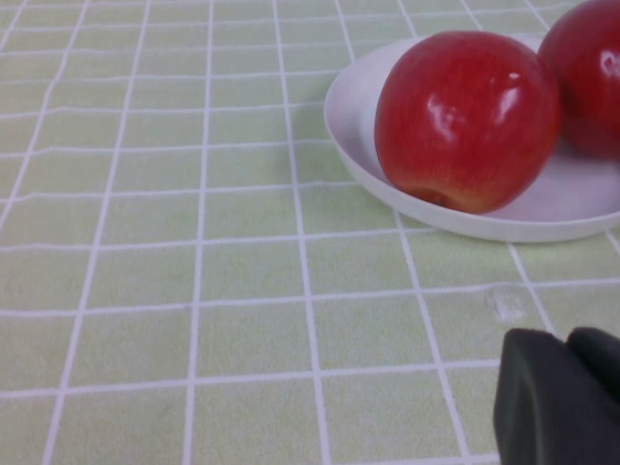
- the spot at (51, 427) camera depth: 242 mm.
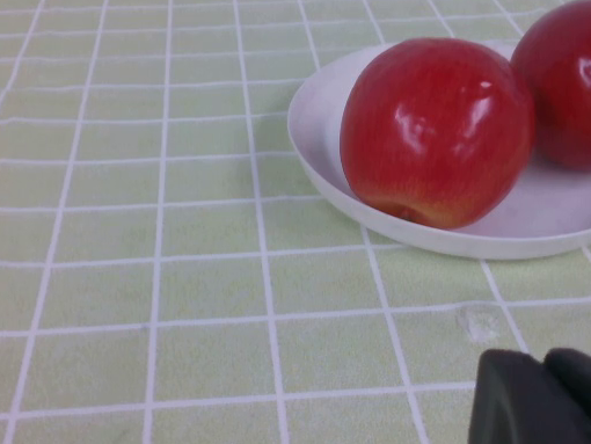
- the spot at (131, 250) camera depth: 318 mm.
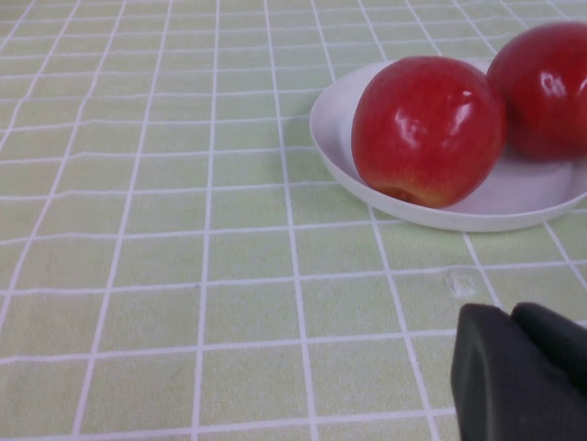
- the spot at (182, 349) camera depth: 257 mm.
